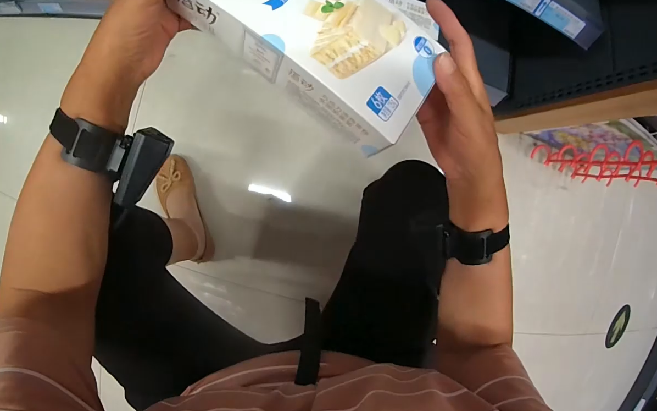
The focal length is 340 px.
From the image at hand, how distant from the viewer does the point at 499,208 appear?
0.999 feet

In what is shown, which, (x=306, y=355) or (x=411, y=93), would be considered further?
(x=306, y=355)

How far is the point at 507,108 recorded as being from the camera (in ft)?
2.036

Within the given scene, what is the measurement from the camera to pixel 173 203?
68.2cm

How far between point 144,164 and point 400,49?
22.6 centimetres

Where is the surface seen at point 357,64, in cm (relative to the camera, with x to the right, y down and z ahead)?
(2.3, -9.9, 22.6)

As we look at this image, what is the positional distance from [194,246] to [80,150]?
0.459 m

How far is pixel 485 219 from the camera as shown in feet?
1.008

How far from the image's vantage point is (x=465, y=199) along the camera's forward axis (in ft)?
1.031

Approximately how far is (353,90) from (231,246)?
60.6cm

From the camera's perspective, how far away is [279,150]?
0.757m

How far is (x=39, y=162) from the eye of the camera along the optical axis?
192 mm

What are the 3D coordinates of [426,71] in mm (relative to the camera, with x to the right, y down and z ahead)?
(81, -101, 245)

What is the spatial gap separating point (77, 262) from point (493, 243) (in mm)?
382

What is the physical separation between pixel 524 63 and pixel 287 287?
732mm

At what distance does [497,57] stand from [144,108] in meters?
0.815

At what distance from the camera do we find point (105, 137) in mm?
219

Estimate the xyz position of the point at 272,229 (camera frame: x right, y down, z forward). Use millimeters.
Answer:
(-124, 53, 752)

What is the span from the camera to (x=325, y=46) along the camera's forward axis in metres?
0.220
